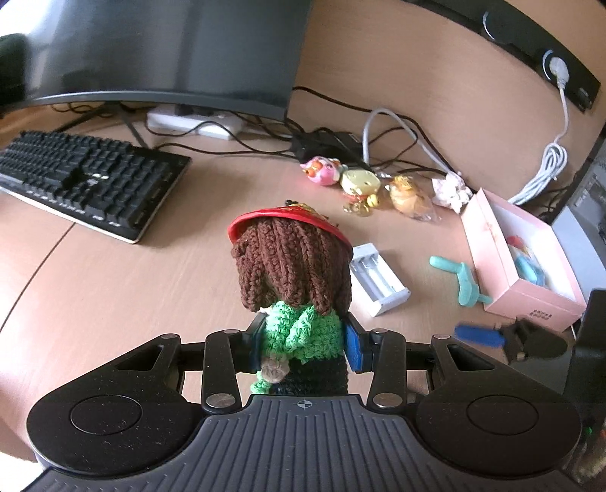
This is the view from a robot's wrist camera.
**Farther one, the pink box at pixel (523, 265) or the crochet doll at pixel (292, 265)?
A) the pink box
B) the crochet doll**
A

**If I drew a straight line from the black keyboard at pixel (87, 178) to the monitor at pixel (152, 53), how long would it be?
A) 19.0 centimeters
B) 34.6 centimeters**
A

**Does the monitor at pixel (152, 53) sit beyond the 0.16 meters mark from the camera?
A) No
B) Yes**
B

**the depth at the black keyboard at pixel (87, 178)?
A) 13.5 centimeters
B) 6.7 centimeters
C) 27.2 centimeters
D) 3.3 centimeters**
C

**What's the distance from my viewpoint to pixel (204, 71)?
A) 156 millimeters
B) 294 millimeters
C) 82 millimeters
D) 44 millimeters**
B

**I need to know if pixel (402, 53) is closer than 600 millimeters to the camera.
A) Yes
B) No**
A

